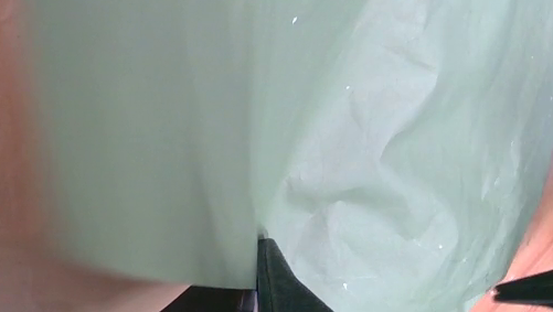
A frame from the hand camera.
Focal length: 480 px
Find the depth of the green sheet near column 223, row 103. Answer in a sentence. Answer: That's 13.0 centimetres.
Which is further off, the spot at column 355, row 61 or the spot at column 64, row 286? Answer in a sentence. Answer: I think the spot at column 355, row 61.
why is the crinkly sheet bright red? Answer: it isn't, it's pale green
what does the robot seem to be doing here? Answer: it seems to be handling a thin, crinkly pale green sheet.
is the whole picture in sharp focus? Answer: no, the left side is blurry
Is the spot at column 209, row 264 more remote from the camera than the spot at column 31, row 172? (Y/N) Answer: Y
